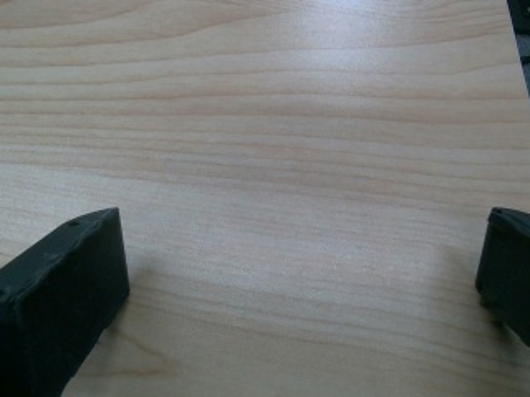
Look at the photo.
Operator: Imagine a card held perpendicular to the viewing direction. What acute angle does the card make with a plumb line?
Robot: 64°.
